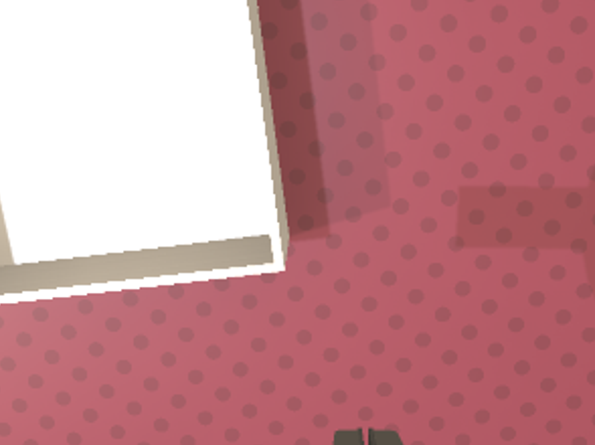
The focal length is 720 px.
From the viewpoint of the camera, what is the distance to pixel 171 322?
0.25 metres

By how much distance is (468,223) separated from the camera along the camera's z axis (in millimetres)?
239

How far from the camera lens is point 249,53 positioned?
193mm

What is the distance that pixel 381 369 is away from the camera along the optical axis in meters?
0.25

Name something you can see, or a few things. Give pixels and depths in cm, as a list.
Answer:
- tray (79, 90): 22.8 cm

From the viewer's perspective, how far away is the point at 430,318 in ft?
0.81

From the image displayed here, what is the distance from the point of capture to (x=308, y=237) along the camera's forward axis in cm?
24.2

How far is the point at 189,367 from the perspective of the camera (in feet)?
0.84
